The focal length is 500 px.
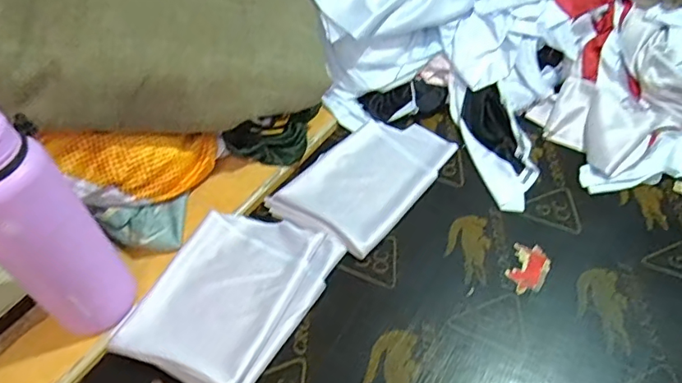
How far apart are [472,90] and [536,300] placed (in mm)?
365

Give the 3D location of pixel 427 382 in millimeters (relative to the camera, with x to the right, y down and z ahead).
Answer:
(93, 204, 536)

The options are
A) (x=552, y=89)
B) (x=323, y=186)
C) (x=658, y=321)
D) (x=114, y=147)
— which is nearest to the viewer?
(x=658, y=321)

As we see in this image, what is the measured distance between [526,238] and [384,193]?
0.20 metres

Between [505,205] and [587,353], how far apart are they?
22.1 centimetres

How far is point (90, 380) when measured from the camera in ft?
1.88

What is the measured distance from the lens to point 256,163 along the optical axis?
2.511ft

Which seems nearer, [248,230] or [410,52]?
[248,230]

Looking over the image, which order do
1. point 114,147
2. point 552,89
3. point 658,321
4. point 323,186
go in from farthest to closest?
point 552,89 > point 323,186 > point 114,147 > point 658,321

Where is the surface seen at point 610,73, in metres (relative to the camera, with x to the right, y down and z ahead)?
(0.419, -0.183, 0.762)

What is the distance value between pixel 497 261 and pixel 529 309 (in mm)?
73

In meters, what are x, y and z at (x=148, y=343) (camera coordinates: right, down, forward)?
(-0.212, 0.168, 0.567)

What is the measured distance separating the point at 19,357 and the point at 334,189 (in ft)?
1.39

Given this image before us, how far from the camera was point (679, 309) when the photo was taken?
0.56 m

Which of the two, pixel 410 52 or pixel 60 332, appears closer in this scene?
pixel 60 332

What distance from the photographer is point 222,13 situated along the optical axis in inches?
26.12

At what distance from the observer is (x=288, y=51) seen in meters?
0.71

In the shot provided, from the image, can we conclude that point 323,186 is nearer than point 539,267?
No

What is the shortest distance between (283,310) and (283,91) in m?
0.30

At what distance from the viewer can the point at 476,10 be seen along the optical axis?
802mm

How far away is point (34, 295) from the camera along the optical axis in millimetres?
528

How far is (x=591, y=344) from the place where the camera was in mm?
545

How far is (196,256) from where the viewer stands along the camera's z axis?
65.1 centimetres
